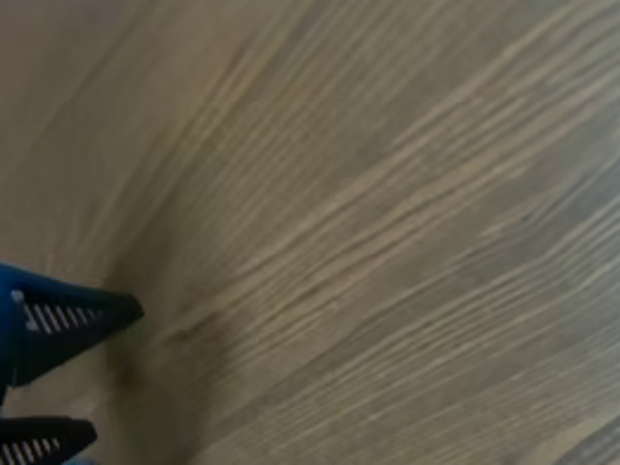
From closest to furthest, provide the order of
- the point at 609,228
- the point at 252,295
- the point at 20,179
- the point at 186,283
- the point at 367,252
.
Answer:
the point at 609,228
the point at 367,252
the point at 252,295
the point at 186,283
the point at 20,179

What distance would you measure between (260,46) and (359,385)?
0.209 m

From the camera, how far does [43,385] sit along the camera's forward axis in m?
0.641

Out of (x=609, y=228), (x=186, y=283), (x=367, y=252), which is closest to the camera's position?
(x=609, y=228)

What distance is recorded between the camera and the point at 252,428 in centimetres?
46.2

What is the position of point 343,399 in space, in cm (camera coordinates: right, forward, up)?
(1.9, 41.1, -8.8)

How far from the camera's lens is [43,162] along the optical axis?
25.81 inches

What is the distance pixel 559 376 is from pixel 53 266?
1.426 ft

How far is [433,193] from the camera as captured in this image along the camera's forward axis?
37.2 centimetres

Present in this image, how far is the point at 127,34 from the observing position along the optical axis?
57.7cm

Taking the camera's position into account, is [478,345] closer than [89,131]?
Yes

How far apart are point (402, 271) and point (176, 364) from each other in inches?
7.69

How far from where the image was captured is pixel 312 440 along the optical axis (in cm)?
42.6

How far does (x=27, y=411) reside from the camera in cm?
65.7

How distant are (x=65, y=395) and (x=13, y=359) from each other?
0.796ft

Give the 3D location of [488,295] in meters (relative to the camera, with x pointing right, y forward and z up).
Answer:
(0.082, 0.347, -0.029)

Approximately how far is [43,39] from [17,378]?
0.362 m

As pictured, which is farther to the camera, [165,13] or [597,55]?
[165,13]

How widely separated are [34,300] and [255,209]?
12.4cm

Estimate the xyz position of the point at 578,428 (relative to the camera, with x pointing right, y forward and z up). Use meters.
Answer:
(0.113, 0.311, -0.083)

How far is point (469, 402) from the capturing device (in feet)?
1.155

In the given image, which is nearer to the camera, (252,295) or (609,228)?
(609,228)

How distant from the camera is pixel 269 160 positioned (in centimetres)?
46.2
